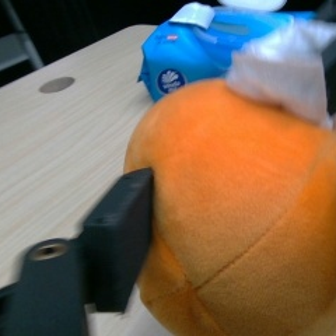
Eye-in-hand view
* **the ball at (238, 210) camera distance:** 8.7 centimeters
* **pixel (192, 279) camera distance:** 7.9 centimeters
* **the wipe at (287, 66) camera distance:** 9.3 centimeters
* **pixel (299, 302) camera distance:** 7.6 centimeters
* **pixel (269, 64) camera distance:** 9.6 centimeters
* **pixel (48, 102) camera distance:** 42.3 centimeters
